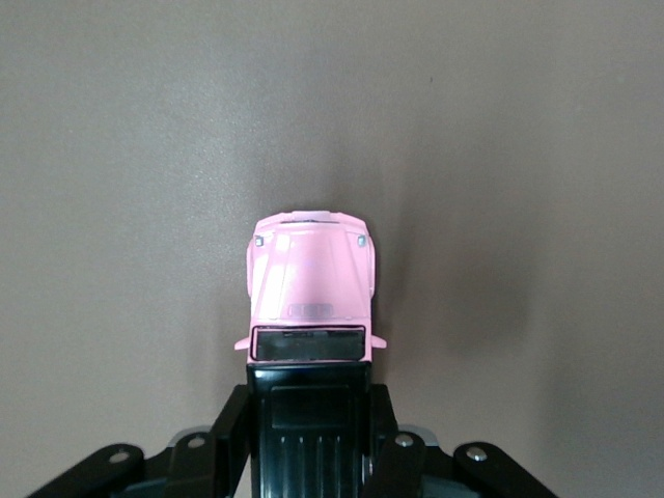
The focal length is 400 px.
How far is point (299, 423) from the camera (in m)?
0.138
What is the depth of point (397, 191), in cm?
18.0
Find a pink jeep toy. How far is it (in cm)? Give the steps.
Position in the image: (309, 258)
Edges: (308, 211), (310, 361)
Size in pixels = √((310 − 308)² + (361 − 211)²) = 150 px
True size ≈ 5.7 cm
Distance = focal length × true size / size in pixels = 400 × 5.7 / 150 = 15.2 cm
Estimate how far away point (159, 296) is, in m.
0.179
